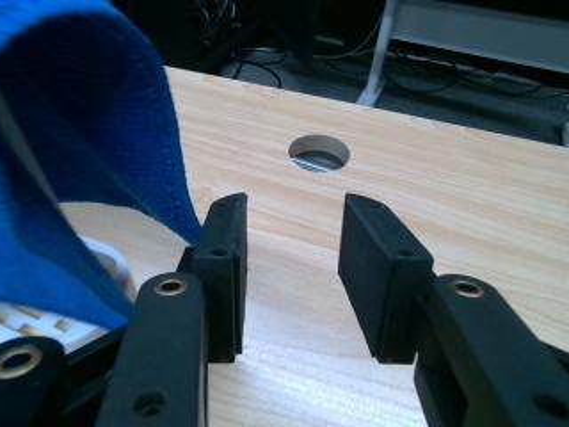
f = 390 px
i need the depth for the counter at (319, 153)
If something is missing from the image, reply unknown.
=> Roughly 13.3 inches.
